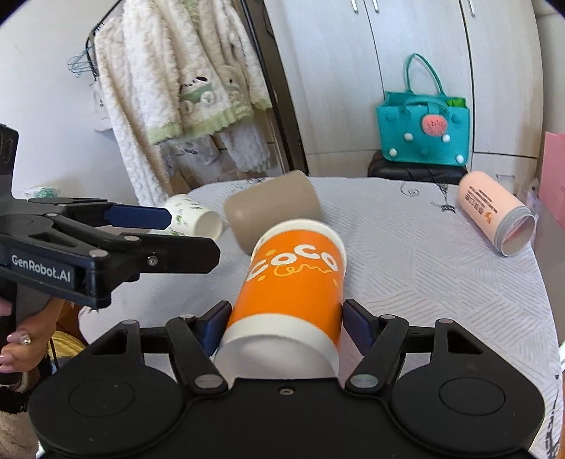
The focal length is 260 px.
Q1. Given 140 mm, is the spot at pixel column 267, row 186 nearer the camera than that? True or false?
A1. False.

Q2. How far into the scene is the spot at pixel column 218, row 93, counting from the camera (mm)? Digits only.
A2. 681

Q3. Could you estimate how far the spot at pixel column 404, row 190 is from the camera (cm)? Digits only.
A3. 36.2

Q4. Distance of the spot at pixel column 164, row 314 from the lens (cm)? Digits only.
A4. 27.8

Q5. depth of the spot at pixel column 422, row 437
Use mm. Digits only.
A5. 34

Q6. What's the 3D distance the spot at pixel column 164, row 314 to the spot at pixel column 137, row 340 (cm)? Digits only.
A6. 23.6

